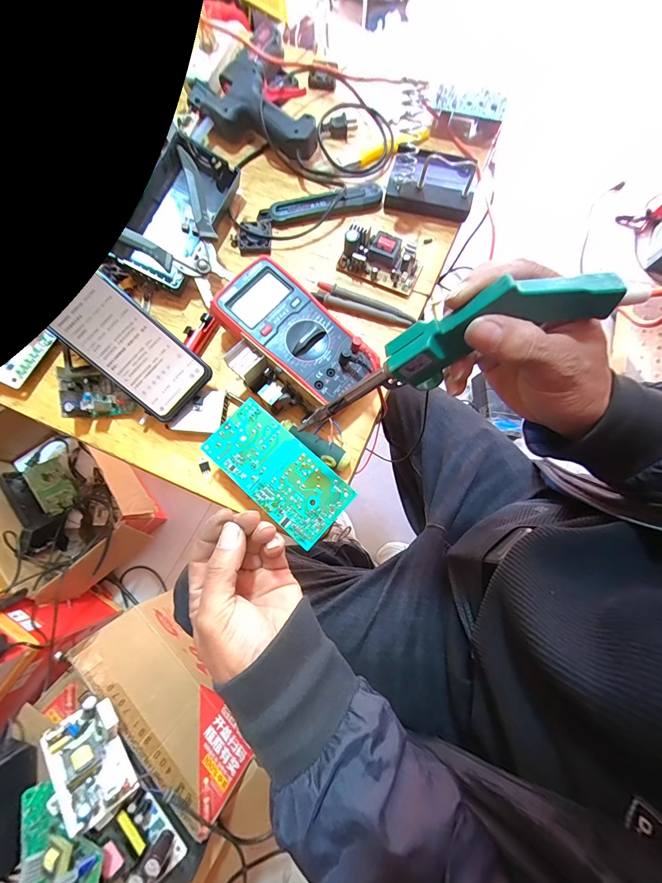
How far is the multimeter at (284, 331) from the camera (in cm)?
38.2
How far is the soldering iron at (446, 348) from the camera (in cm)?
23.4
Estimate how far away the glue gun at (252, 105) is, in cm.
46.8
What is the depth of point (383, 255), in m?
0.41
